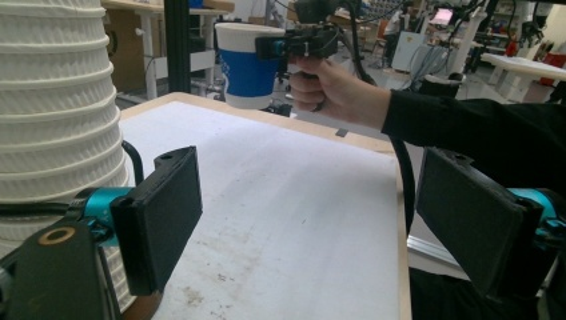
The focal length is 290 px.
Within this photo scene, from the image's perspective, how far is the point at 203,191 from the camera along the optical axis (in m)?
0.384

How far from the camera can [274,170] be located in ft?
1.503

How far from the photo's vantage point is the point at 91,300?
0.151ft

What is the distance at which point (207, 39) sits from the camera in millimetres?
2811

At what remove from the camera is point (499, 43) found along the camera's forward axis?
4093mm

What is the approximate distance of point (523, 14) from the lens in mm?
2185

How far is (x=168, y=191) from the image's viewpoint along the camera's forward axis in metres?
0.079

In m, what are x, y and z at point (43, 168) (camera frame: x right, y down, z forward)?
(-0.117, 0.005, 0.140)

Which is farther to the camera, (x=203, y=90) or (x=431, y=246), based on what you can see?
(x=203, y=90)

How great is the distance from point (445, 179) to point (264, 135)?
497 mm

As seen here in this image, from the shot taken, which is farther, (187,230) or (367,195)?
(367,195)

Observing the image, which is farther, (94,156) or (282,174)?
(282,174)

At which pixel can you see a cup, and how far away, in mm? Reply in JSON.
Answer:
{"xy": [247, 66], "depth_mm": 326}

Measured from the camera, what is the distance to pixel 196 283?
0.854ft

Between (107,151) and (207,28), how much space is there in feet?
9.947

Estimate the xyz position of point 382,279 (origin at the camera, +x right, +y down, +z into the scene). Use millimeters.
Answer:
(102, 123, 291)

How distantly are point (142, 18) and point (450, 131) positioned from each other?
7.097 ft

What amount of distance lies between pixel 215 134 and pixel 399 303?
413 mm
